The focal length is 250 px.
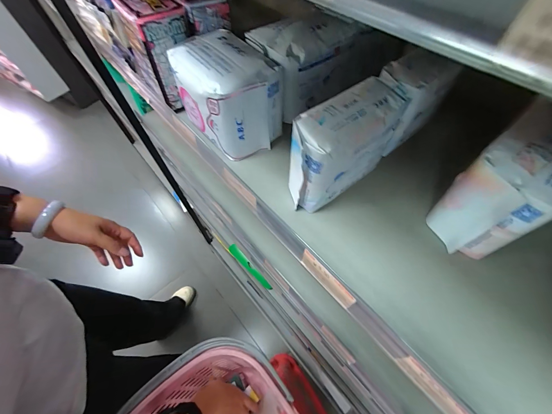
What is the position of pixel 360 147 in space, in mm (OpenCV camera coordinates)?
(66, -46, 193)

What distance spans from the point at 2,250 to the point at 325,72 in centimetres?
48.0

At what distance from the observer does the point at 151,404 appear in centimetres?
44.3

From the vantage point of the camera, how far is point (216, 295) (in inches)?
50.27

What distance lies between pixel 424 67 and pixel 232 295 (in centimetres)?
124.9

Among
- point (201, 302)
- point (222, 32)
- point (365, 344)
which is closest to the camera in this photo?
point (222, 32)

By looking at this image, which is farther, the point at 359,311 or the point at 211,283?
the point at 211,283

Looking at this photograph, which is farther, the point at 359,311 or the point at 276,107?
the point at 276,107

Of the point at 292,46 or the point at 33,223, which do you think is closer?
the point at 292,46

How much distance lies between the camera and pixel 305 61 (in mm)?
258

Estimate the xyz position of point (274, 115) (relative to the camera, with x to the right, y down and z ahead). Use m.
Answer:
(-0.001, -0.098, 0.269)

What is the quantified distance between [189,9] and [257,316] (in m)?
1.174

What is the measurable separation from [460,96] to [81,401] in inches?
24.90

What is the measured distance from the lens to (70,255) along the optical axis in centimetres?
167.5

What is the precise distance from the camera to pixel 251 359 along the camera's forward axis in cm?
45.3

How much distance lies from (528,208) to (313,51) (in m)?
0.226

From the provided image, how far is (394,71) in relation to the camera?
0.224 metres

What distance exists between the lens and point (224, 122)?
0.792 ft

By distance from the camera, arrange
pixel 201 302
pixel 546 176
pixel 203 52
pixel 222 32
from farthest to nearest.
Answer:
pixel 201 302, pixel 222 32, pixel 203 52, pixel 546 176

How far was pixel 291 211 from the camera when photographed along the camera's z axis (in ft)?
0.799

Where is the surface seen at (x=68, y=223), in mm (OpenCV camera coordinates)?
(-304, 25, 367)

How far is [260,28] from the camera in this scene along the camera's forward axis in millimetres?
277
